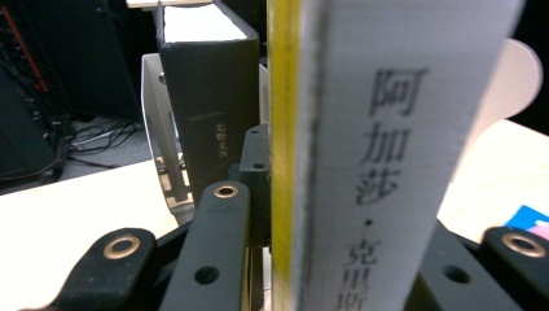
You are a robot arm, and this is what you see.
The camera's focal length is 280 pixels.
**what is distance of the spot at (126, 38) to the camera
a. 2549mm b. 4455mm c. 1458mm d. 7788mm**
c. 1458mm

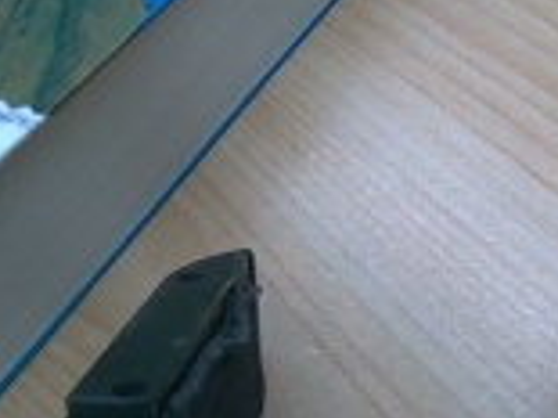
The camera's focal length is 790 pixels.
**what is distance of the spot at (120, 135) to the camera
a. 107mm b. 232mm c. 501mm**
a. 107mm

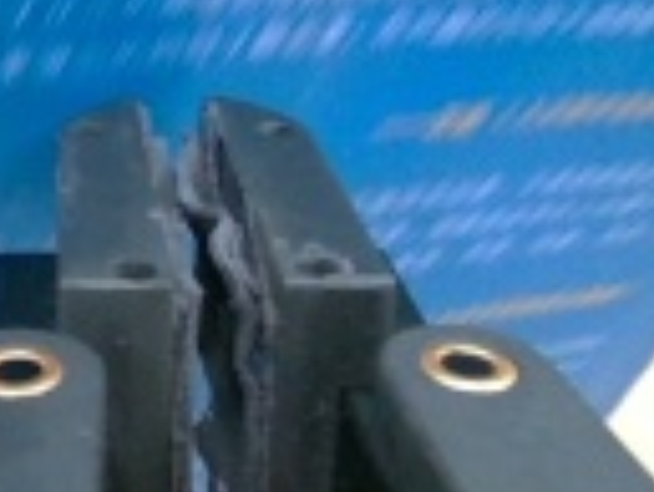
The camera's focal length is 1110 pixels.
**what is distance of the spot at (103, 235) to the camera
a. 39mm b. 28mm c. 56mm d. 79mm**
d. 79mm

